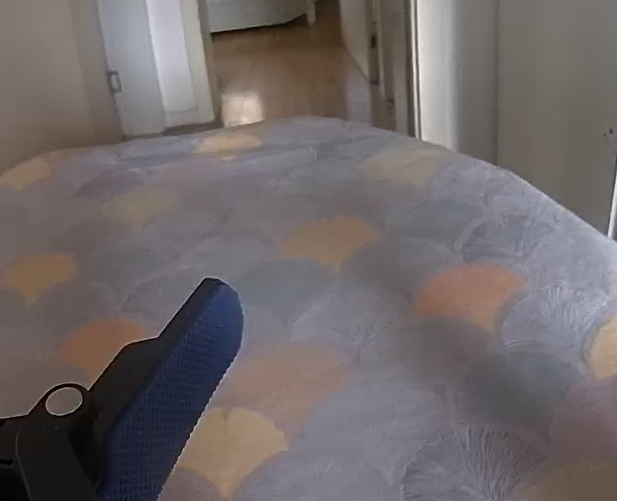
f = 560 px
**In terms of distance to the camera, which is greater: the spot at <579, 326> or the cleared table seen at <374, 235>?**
the cleared table seen at <374, 235>

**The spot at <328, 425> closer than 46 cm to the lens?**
yep

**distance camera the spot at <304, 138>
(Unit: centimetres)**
around 41.6 cm

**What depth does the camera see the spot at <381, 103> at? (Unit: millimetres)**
around 2450 mm

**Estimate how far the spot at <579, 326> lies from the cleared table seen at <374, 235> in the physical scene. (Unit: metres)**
around 0.128 m

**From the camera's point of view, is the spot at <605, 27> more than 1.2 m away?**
nope

